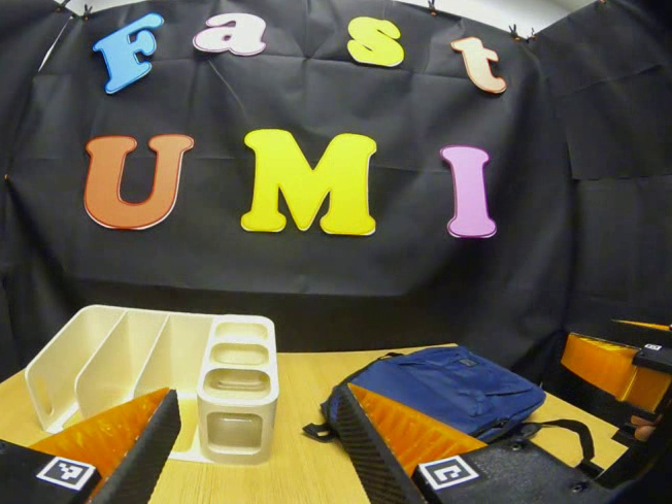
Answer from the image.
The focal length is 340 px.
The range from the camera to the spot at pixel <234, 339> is 46.9 cm.
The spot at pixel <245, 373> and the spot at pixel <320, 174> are 60.4 cm apart.
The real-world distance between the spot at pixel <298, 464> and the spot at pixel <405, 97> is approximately 104.8 cm.
